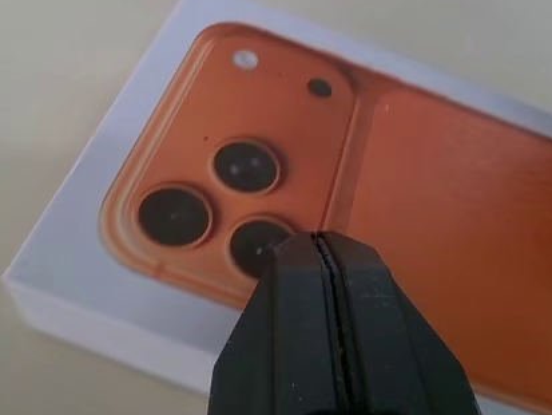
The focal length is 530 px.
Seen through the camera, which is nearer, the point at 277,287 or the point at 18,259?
the point at 277,287

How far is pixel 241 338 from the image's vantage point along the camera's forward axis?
0.07 meters

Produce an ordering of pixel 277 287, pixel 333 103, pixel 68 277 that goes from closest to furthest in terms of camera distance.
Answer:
pixel 277 287, pixel 68 277, pixel 333 103

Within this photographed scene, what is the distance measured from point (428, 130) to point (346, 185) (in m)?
0.03

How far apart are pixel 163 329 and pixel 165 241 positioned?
18 millimetres

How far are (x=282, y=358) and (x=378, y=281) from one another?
0.066 feet

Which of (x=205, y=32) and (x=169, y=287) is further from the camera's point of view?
(x=205, y=32)

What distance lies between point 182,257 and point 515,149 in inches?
3.62

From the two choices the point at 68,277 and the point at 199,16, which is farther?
the point at 199,16

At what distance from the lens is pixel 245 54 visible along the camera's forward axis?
131 millimetres

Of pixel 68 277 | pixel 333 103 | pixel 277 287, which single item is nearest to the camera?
pixel 277 287

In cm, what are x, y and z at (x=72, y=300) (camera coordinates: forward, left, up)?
(9.5, 3.7, -1.7)

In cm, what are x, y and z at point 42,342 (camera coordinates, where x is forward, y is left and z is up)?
(11.2, 5.0, -2.9)

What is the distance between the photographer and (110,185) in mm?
108

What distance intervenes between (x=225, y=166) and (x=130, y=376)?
0.05m

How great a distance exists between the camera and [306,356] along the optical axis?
62 mm

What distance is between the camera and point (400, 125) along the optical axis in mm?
133

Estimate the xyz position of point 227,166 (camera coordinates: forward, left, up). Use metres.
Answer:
(0.115, 0.011, 0.009)

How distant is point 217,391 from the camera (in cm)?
6.3

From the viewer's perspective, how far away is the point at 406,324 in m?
0.07

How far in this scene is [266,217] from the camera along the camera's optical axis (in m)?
0.11

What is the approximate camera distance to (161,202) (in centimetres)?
10.8

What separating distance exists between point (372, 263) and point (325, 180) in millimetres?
43
